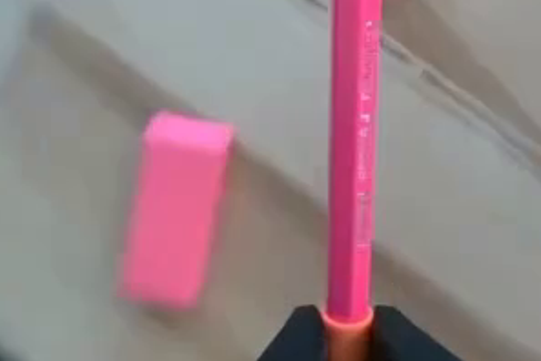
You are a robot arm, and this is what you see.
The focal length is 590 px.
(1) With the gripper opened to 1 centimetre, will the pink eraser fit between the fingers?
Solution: no
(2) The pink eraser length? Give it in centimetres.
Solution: ~5.0 centimetres
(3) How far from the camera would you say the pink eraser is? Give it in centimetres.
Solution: ~15.2 centimetres
